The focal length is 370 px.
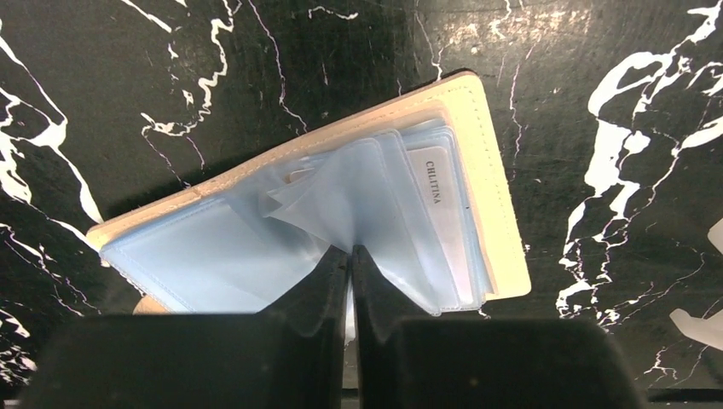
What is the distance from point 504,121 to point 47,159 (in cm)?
16.1

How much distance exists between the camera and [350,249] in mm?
140

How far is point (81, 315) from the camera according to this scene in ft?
0.67

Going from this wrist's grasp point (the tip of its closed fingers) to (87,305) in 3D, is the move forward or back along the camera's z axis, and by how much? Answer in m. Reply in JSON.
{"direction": "forward", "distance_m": 0.049}

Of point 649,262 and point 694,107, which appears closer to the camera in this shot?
point 694,107

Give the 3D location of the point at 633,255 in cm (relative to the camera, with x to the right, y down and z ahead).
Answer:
(11.6, 2.0, 15.2)

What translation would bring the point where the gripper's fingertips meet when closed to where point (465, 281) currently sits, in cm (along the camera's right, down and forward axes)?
(5.0, 1.4, 0.9)

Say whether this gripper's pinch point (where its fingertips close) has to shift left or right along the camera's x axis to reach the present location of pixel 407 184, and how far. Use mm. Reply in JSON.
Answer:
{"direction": "right", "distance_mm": 20}

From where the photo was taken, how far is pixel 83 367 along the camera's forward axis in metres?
0.03

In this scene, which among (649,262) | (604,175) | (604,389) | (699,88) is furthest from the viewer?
(649,262)

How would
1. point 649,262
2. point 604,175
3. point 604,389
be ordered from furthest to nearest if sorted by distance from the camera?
point 649,262, point 604,175, point 604,389

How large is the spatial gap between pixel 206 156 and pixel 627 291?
0.629ft

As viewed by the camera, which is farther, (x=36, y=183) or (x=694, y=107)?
(x=36, y=183)

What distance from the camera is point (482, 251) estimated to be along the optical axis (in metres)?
0.15

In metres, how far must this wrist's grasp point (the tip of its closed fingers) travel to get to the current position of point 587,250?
0.10

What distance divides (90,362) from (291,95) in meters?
0.10

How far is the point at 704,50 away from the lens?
0.325ft

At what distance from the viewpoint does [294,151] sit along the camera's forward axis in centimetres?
12.3

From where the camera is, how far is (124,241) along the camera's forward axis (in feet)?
0.50

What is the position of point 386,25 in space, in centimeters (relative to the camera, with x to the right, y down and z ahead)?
(0.9, -4.9, 9.9)

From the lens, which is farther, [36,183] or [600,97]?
[36,183]

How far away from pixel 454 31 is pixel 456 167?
0.137 ft

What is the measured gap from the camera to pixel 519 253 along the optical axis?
0.15 metres

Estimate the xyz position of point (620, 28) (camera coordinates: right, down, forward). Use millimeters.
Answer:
(70, -48, 96)

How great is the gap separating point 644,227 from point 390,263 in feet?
0.33

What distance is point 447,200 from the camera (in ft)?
0.43

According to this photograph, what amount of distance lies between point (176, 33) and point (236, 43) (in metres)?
0.02
